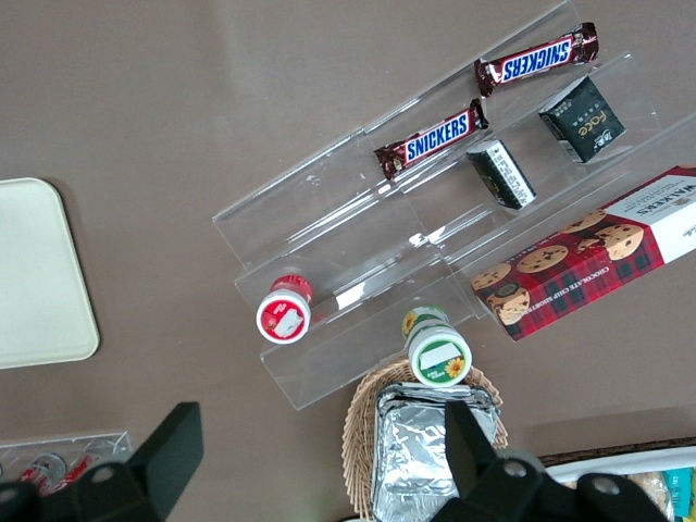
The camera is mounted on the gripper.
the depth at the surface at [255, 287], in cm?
51.8cm

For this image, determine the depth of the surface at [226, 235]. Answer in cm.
56.4cm

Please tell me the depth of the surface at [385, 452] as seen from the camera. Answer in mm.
547mm

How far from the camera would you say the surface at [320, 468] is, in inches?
25.8in

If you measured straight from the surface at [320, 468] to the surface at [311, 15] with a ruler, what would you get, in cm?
62.0cm

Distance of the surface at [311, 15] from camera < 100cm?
Yes

